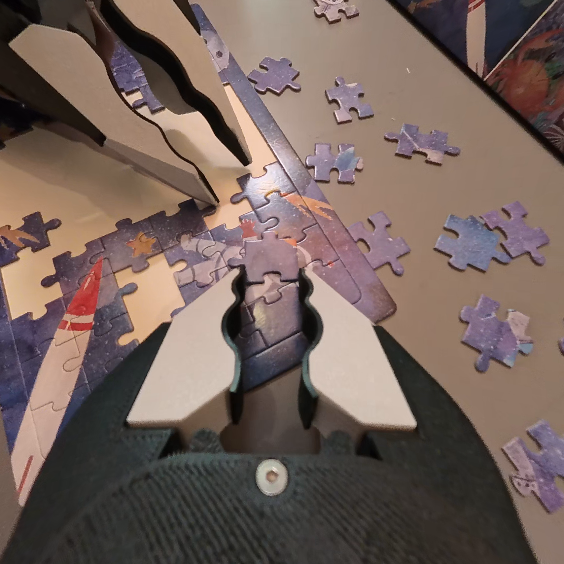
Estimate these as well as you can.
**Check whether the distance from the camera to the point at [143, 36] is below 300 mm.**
Yes

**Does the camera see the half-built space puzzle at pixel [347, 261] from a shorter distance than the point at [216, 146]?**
Yes

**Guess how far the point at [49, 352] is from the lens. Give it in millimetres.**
143 mm

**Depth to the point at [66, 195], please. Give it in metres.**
0.177 m

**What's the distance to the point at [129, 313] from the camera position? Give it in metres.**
0.152 m

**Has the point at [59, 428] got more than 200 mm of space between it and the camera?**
No

